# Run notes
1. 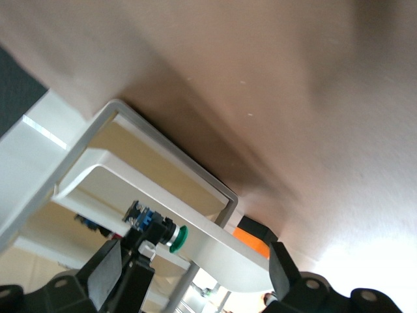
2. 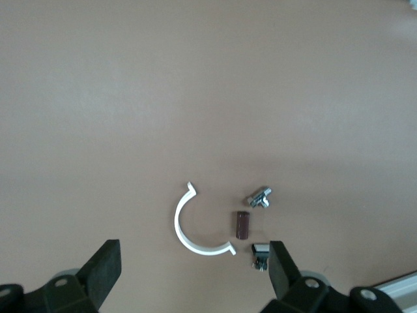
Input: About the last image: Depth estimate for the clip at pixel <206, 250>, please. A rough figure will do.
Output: Its depth is about 598 mm.
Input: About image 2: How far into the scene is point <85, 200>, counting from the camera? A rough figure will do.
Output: Roughly 577 mm.
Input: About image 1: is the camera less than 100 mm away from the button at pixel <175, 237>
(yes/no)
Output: no
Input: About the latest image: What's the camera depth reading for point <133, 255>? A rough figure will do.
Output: Somewhere near 601 mm.
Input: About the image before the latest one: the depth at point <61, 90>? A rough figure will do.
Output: I'd say 599 mm.
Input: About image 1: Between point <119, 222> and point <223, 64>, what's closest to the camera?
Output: The nearer one is point <223, 64>.
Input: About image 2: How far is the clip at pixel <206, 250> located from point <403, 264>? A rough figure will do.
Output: About 520 mm apart.
